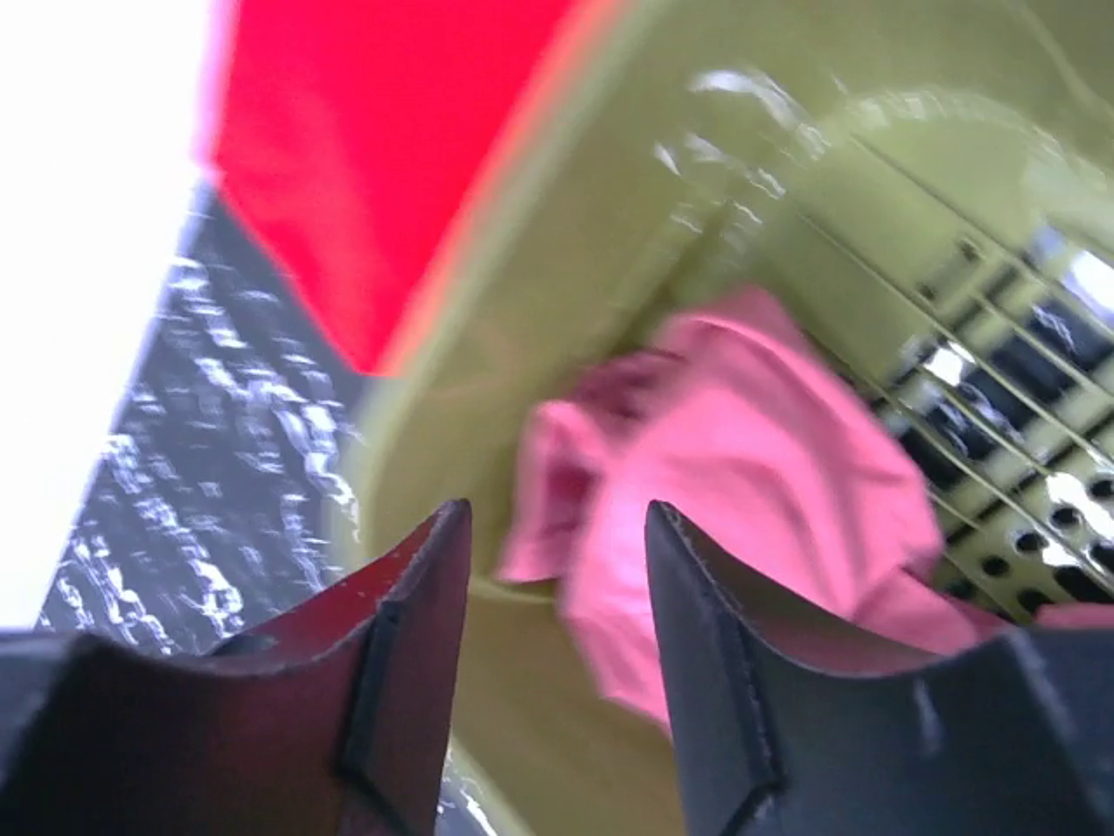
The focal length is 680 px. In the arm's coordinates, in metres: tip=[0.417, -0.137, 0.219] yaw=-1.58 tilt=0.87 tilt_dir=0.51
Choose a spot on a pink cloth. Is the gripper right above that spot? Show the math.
Pink cloth: pixel (724, 422)
Spot straight below the gripper: (710, 443)
Offset right in the image ≈ 0.005 m
Offset up in the image ≈ 0.007 m
Image right, in the arm's axes = (cos(yaw), sin(yaw)) = (cos(-1.58), sin(-1.58)) = (-0.009, -1.000)
Image up, in the arm's axes = (-sin(yaw), cos(yaw)) = (1.000, -0.009)
Move = offset right × image right + offset up × image up = 0.005 × (-0.009, -1.000) + 0.007 × (1.000, -0.009) = (0.007, -0.005) m
Target = tip + move = (0.417, -0.137) + (0.007, -0.005) = (0.424, -0.142) m
Distance to move = √(0.007² + (-0.005)²) = 0.009 m
Lined up (within 0.02 m)? 0.009 < 0.02, so yes
